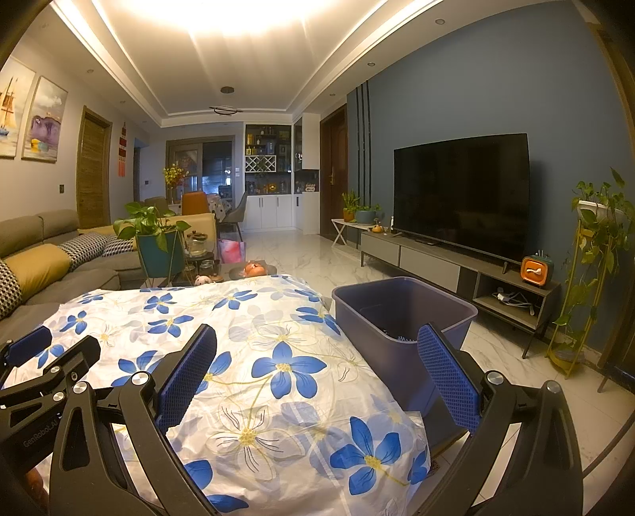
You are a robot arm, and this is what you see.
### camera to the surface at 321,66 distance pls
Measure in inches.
102.9 inches, roughly.

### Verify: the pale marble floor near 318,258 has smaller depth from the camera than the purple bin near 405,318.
Nope

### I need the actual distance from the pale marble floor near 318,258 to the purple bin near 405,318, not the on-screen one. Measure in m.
It's about 2.476 meters.

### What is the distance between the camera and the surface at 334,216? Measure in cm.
About 422.8 centimeters from the camera.

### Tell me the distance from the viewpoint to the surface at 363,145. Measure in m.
I'd estimate 3.062 meters.

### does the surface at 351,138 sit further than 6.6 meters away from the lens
Nope

